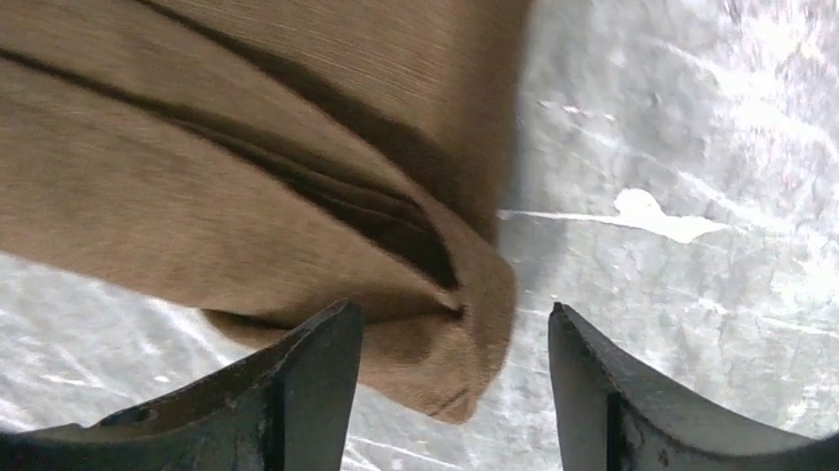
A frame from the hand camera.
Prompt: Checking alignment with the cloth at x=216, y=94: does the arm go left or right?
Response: Left

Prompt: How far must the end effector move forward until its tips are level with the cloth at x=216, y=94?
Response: ~0.059 m

